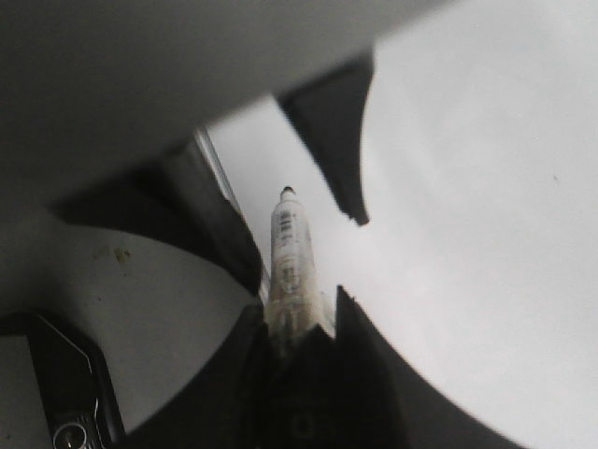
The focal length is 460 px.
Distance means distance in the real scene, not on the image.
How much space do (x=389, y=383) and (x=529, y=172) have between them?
24.8cm

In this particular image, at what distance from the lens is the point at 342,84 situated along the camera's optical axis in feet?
0.338

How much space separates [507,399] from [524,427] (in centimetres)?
1.8

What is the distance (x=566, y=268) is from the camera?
27.1 cm

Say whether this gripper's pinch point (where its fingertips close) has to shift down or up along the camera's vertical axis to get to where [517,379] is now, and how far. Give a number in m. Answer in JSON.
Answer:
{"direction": "down", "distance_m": 0.071}

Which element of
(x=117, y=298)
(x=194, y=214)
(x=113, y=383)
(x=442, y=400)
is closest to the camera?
(x=442, y=400)

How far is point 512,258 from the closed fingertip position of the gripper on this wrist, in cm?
21.7

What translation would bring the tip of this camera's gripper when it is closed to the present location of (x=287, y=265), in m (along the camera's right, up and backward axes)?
(-0.005, 0.017, -0.015)

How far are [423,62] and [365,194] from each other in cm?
10.2

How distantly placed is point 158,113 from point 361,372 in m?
0.062

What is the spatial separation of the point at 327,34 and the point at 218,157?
382 mm

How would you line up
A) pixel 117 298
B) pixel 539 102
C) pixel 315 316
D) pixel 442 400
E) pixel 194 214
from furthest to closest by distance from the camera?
pixel 117 298 → pixel 539 102 → pixel 194 214 → pixel 315 316 → pixel 442 400

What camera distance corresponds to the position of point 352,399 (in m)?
0.072

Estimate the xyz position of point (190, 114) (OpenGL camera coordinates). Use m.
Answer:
(-0.021, 0.020, -0.093)

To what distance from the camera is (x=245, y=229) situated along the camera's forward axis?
0.462 ft

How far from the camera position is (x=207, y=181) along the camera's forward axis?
0.394 ft

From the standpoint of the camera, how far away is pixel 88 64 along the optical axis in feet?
0.251

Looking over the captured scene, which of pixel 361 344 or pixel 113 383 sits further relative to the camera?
pixel 113 383

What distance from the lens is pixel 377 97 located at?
13.68 inches

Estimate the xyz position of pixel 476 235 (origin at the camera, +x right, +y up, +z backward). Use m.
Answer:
(0.118, -0.014, -0.303)

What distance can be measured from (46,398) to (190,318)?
323 mm

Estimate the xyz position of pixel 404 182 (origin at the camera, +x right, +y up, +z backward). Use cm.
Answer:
(7.8, 2.2, -33.4)

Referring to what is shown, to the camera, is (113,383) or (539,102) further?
(113,383)

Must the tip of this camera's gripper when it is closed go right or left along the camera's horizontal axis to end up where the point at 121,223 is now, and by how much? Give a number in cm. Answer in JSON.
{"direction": "left", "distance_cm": 4.9}

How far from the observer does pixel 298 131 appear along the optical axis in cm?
11.0

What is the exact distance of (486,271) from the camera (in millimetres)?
299

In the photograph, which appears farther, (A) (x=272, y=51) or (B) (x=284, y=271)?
(B) (x=284, y=271)
